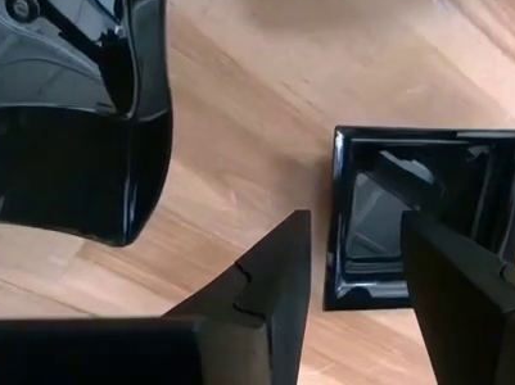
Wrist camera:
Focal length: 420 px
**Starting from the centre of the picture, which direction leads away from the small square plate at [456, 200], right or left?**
left

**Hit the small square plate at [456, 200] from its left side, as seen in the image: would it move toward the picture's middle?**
no

